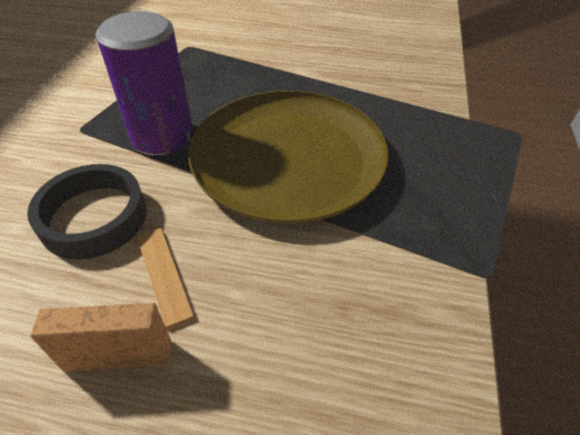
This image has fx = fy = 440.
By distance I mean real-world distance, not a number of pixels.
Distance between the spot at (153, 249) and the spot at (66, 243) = 6.7 cm
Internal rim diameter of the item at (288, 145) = 19.3 cm
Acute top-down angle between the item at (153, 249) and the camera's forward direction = 26°
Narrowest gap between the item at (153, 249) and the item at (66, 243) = 0.5 cm
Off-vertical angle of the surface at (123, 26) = 90°
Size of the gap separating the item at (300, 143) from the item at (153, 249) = 5.0 cm
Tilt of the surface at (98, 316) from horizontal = 0°
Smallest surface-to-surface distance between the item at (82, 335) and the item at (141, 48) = 20.3 cm
